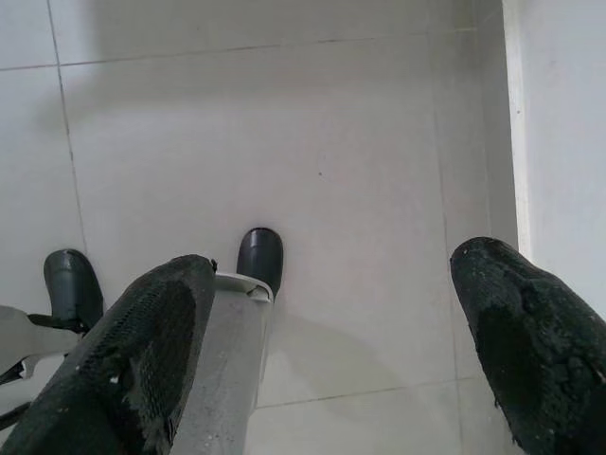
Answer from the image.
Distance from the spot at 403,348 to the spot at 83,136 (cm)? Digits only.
66
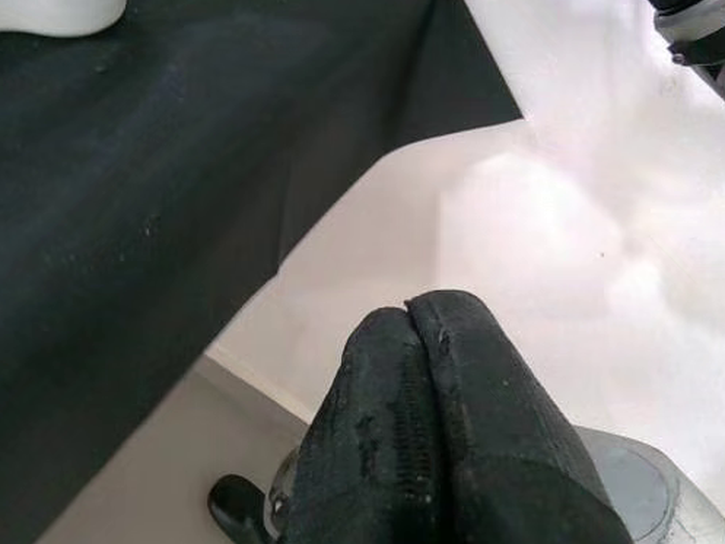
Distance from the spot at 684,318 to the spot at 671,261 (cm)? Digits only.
6
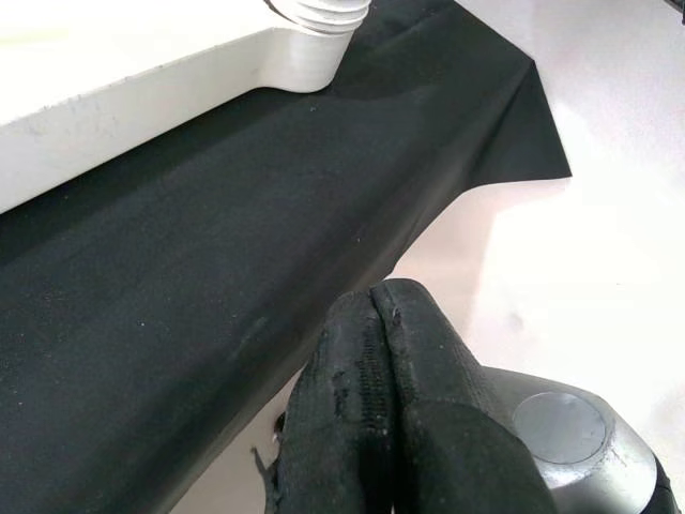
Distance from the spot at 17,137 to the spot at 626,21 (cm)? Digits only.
42
